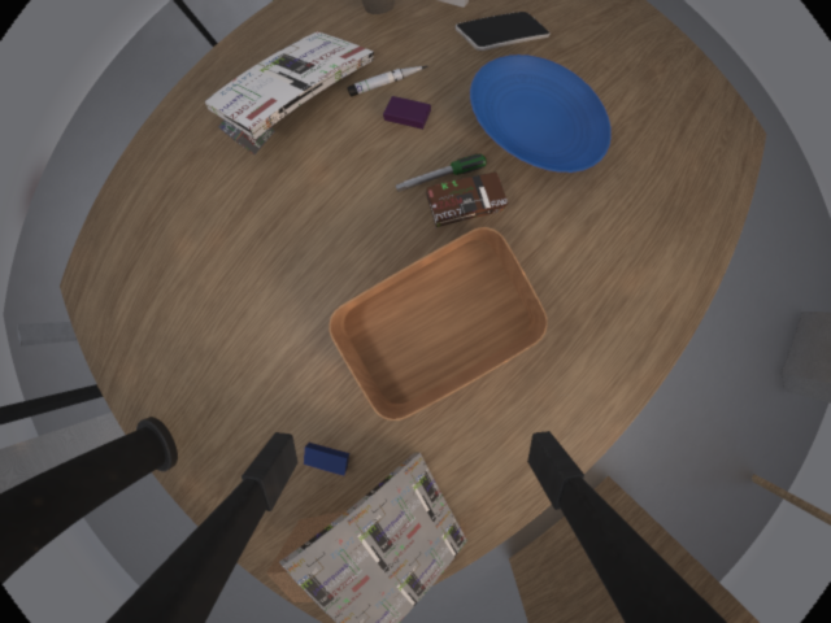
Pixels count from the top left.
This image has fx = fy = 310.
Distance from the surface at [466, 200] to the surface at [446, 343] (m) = 0.149 metres
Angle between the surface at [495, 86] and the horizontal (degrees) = 35°
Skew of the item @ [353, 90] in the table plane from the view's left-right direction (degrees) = 22°
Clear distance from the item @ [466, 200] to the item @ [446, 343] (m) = 0.022 metres
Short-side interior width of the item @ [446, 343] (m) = 0.117 metres
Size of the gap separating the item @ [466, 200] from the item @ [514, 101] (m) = 0.026 metres
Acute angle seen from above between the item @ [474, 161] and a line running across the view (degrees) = 21°
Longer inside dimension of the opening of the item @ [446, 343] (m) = 0.182 metres
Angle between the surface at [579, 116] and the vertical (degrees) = 59°
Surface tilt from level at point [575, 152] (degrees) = 32°
